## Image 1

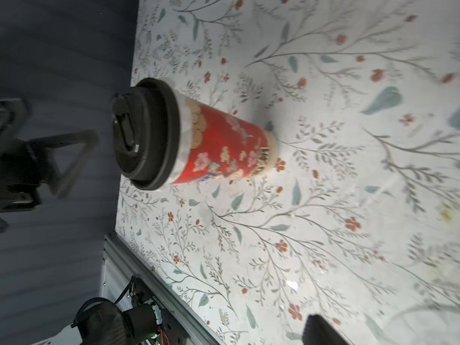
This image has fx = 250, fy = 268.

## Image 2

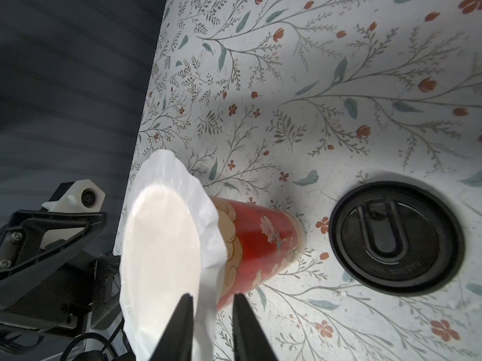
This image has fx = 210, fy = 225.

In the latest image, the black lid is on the right.
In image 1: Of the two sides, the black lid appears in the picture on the left.
